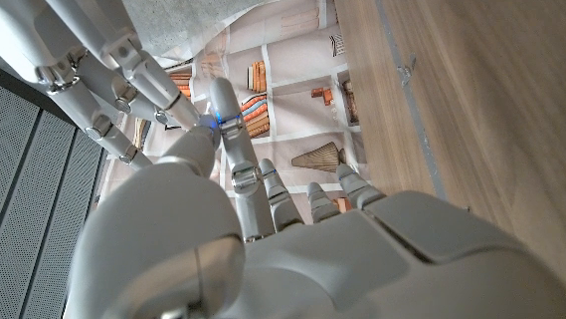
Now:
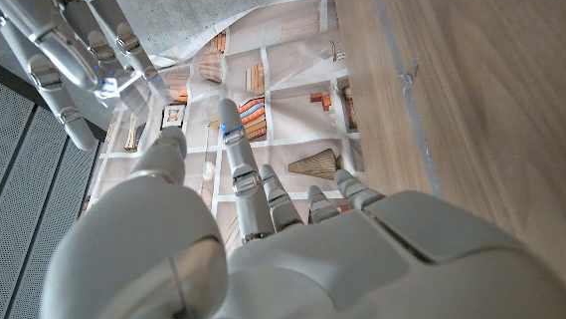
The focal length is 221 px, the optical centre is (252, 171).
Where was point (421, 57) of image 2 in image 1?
[418, 51]
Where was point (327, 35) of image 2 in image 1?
[327, 31]
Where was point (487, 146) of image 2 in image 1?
[479, 132]
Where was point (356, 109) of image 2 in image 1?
[357, 102]
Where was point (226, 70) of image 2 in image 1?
[228, 68]
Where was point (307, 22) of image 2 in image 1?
[307, 18]
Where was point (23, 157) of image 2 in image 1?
[31, 160]
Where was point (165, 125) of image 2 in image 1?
[170, 125]
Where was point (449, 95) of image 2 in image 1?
[444, 86]
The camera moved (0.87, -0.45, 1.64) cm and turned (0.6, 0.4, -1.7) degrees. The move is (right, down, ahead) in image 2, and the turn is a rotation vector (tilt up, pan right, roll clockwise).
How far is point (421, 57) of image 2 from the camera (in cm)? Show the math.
Same point in image 1: (418, 51)
Lens distortion: small, but non-square pixels can throw off triangulation
Depth by eye ≈ 23.5 cm
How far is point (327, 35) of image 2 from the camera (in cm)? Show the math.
Same point in image 1: (327, 31)
Lens distortion: small, but non-square pixels can throw off triangulation
Depth by eye ≈ 69.6 cm
